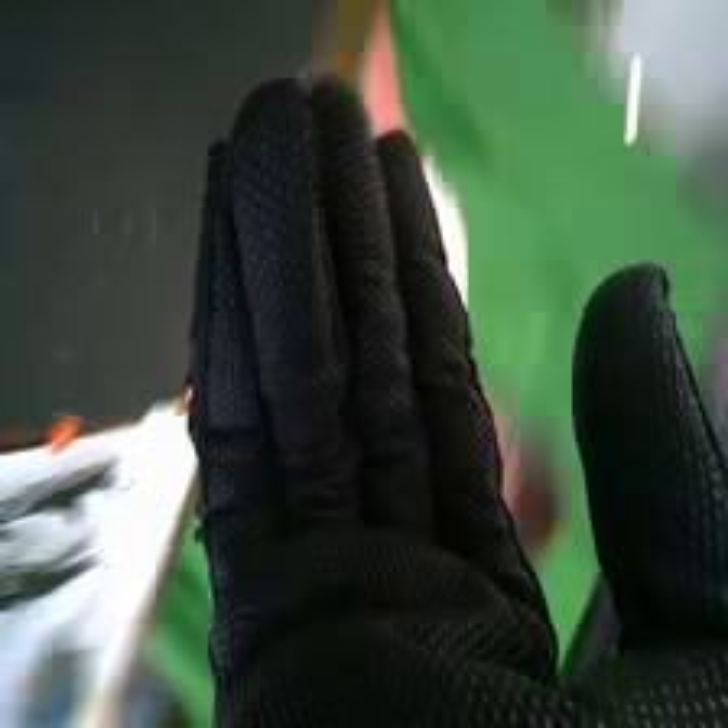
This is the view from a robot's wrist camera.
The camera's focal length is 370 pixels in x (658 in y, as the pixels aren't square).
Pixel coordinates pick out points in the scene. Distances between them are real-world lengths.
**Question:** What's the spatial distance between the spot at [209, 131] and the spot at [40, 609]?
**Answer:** Approximately 7.9 inches

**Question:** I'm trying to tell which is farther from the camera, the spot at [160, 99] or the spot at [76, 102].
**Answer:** The spot at [160, 99]

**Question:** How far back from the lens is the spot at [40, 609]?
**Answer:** Approximately 9.1 inches

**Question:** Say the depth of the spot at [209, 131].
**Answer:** Approximately 9.0 inches

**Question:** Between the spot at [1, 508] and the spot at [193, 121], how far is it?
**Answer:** Approximately 5.8 inches

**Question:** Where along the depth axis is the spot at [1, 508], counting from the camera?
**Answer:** Approximately 7.1 inches

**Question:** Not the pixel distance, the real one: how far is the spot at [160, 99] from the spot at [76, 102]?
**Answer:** Approximately 1.6 inches

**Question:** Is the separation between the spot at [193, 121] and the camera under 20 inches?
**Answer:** Yep

